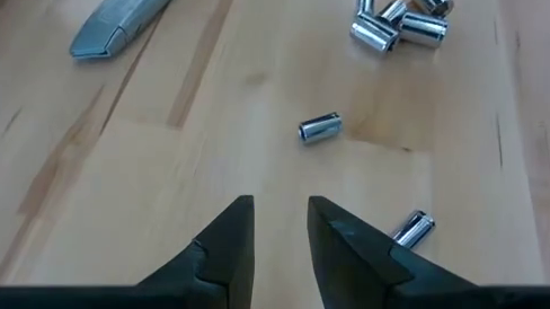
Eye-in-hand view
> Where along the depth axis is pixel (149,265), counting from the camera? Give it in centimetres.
~16.2 centimetres
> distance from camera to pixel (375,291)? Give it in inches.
~2.5 inches
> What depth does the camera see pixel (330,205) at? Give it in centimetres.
~9.9 centimetres
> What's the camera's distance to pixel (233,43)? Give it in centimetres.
~23.1 centimetres
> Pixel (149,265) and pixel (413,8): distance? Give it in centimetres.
~22.7 centimetres
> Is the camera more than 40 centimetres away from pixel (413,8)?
no
